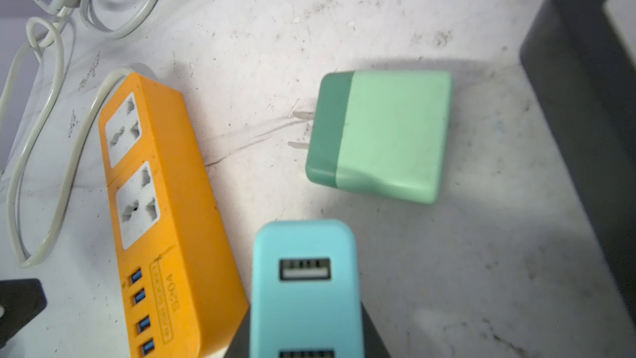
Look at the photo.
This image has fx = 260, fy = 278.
aim check on the orange power strip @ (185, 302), tolerance 3.7 centimetres
(Y/N)
N.
How far do the arm's fingertips sit from the blue plug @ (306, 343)? Round it. Don't use digits.
Four centimetres.
